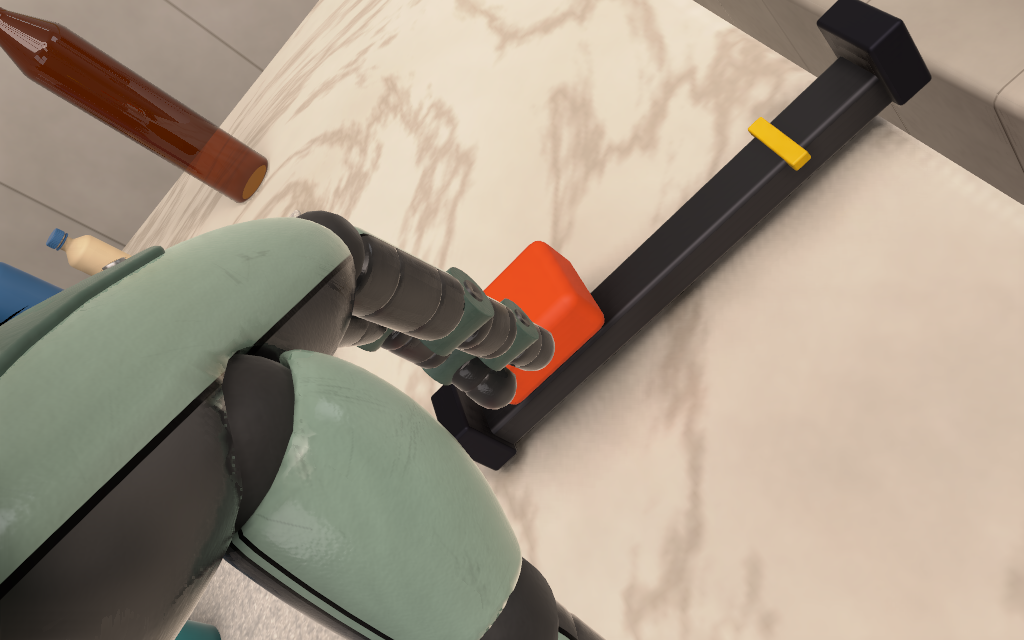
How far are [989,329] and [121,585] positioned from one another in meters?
0.27

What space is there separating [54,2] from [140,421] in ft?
6.34

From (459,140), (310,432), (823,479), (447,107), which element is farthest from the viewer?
(447,107)

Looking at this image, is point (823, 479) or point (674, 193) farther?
point (674, 193)

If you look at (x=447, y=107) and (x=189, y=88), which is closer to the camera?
(x=447, y=107)

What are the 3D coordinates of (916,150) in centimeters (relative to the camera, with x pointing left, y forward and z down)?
(-16.1, 30.2, -6.7)

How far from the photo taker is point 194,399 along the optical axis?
0.07 metres

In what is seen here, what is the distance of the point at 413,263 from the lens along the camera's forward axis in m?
0.14

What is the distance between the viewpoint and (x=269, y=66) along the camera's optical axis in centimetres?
103.2

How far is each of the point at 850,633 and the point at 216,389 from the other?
0.23 metres

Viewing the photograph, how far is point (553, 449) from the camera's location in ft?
1.19

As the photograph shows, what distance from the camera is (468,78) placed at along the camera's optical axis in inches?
23.67

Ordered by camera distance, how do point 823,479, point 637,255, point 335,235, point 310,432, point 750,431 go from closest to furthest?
point 310,432
point 335,235
point 823,479
point 750,431
point 637,255

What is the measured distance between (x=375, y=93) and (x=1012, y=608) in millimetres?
648

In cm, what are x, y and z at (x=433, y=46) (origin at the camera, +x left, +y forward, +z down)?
(7.0, 67.8, -24.4)

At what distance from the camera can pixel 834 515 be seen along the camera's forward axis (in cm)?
26.0

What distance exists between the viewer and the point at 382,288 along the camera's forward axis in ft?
0.42

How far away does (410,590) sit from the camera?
0.261 ft

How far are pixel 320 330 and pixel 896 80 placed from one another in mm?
284

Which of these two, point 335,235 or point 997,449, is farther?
point 997,449

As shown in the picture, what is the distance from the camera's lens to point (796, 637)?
251 millimetres

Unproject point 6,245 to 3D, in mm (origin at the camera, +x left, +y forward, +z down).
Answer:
(1258, 1891, -185)

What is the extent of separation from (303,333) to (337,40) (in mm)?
868
